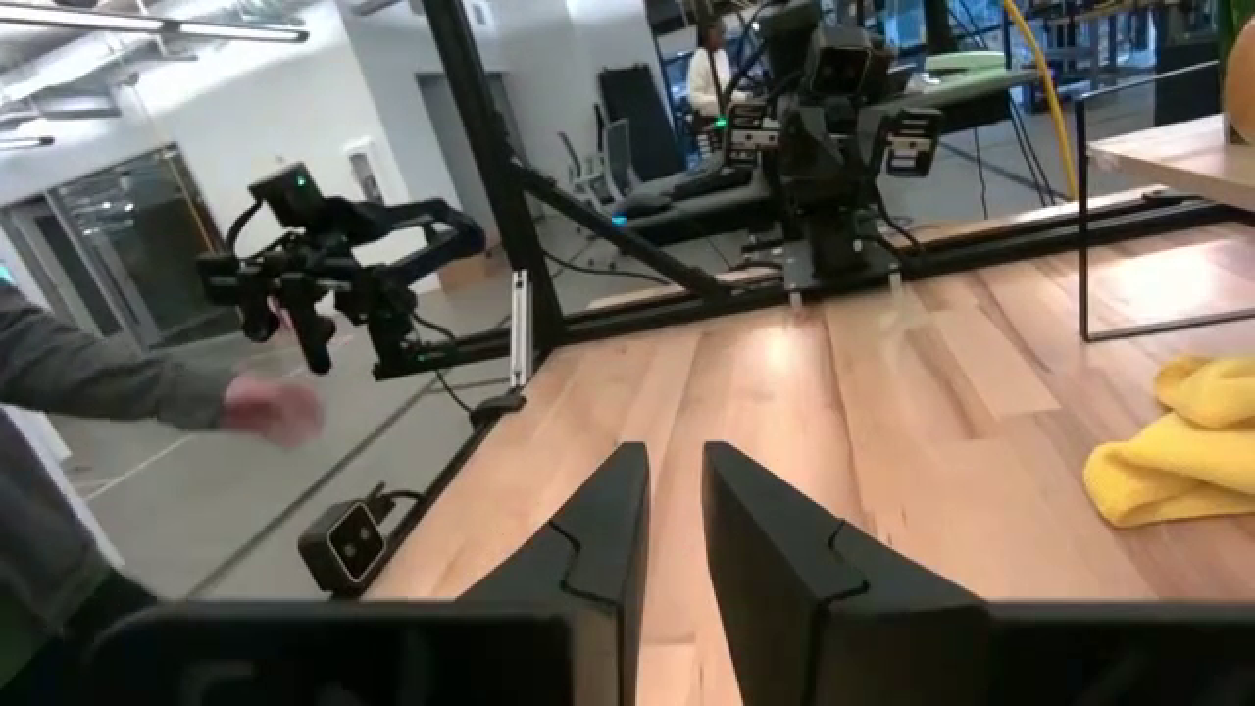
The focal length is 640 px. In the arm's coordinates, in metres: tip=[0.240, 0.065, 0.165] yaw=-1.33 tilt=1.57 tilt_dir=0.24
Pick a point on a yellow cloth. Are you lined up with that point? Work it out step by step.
Yellow cloth: pixel (1173, 473)
Going straight down, the gripper lands: below the image
Error right in the image ≈ 0.218 m
Error up in the image ≈ 0.172 m
Image right, in the arm's axes = (cos(yaw), sin(yaw)) = (cos(-1.33), sin(-1.33)) = (0.238, -0.971)
Image up, in the arm's axes = (-sin(yaw), cos(yaw)) = (0.971, 0.238)
Move = error right · image right + error up · image up = 0.218 · (0.238, -0.971) + 0.172 · (0.971, 0.238) = (0.219, -0.171) m
New position = tip + move = (0.240, 0.065) + (0.219, -0.171) = (0.459, -0.106) m
Distance to move = √(0.219² + (-0.171)²) = 0.278 m
Lined up (within 0.02 m)? 0.278 ≥ 0.02, so no
